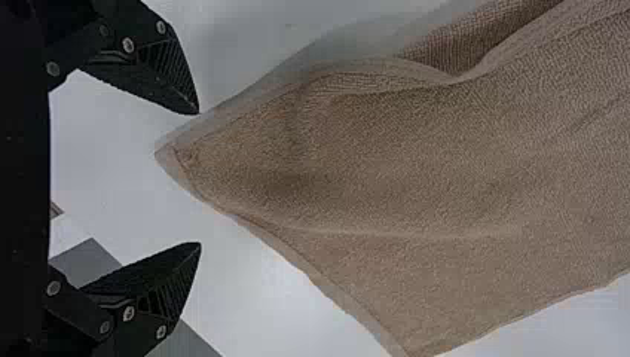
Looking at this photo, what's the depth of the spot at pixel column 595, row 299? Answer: around 32 centimetres
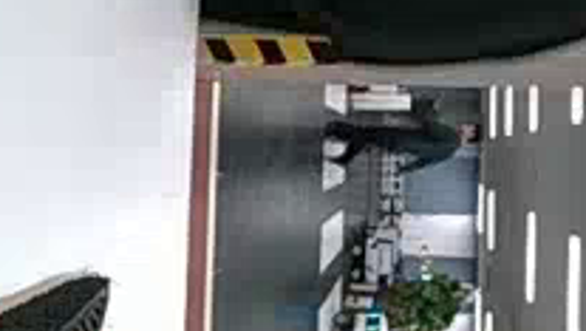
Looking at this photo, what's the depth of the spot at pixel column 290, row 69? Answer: around 244 centimetres
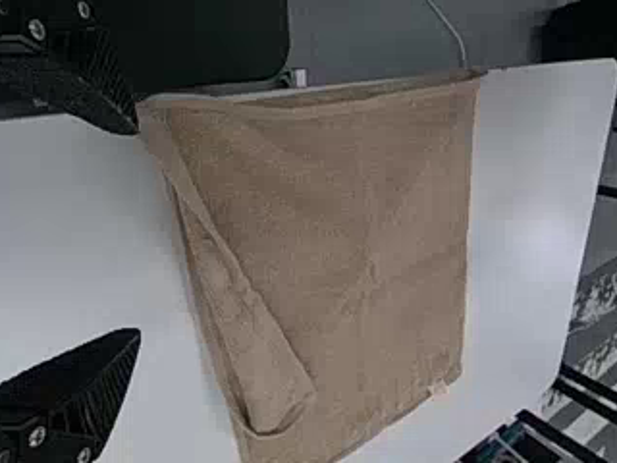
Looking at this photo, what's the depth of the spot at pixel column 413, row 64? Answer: around 151 centimetres
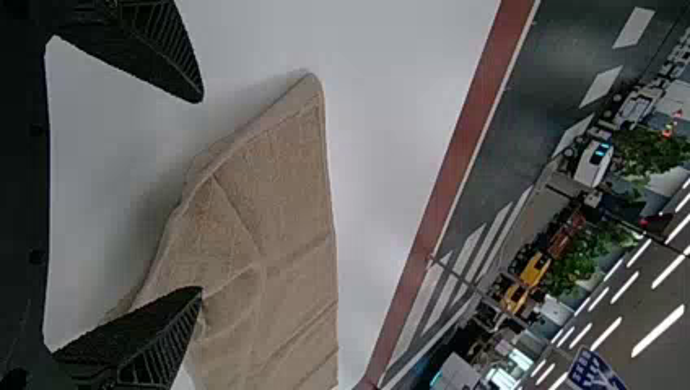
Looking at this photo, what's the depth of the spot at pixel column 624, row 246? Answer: around 1195 centimetres
